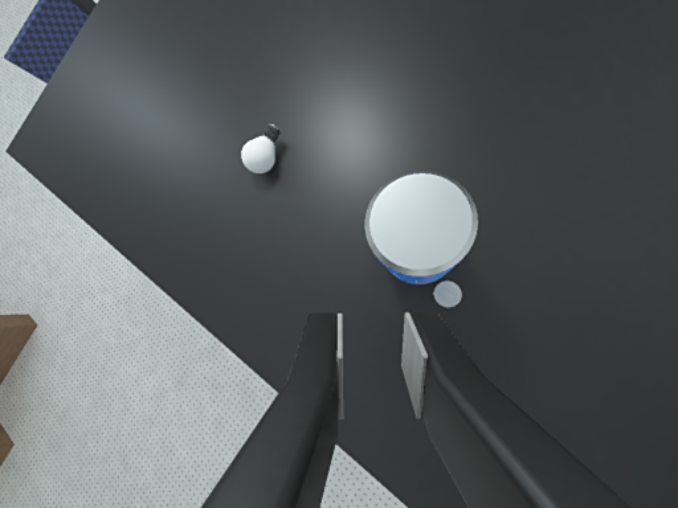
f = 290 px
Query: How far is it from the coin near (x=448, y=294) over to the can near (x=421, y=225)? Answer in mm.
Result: 119
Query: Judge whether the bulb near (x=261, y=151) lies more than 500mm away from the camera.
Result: no
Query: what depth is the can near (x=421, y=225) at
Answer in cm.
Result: 19
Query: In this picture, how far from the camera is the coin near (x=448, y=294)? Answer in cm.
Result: 28
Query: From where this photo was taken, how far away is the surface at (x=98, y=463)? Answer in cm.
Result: 124
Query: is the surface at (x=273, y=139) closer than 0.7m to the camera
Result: yes
